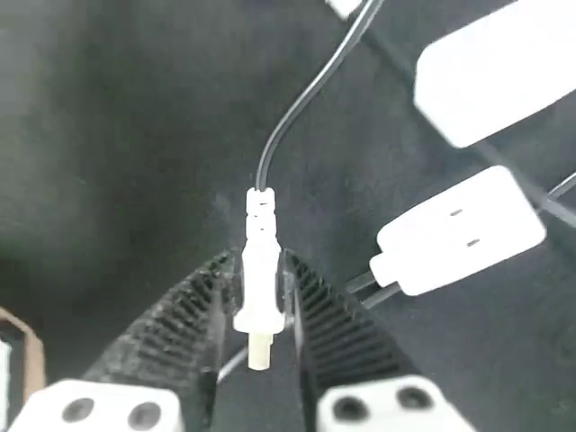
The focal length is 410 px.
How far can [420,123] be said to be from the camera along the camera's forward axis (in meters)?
0.155

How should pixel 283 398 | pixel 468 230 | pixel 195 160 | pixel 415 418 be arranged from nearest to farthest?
pixel 415 418
pixel 468 230
pixel 195 160
pixel 283 398

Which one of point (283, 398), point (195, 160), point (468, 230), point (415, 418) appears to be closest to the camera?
point (415, 418)

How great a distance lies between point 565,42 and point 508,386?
0.144 metres

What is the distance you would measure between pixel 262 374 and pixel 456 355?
0.087m

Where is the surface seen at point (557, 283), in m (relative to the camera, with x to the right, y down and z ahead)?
(0.114, 0.031, 0.171)

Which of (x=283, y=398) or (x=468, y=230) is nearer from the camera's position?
(x=468, y=230)

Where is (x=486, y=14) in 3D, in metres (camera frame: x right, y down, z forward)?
(0.072, -0.069, 0.144)

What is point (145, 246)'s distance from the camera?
17.3 centimetres

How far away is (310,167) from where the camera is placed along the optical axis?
0.530 ft

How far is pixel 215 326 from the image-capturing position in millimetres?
102

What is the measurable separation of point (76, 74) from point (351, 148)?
0.356 feet

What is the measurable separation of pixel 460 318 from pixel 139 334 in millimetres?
138

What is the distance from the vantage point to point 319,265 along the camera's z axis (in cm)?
17.3

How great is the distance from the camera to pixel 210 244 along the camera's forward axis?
6.77 inches

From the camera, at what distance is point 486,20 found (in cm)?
13.0

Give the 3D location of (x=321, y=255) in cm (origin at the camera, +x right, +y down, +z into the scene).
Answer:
(1.6, 1.9, 17.1)

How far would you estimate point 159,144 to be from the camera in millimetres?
161

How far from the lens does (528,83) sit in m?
0.130

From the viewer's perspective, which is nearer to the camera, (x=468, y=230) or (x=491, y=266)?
(x=468, y=230)

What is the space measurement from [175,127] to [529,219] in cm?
13.0

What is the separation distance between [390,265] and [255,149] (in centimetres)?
6.8
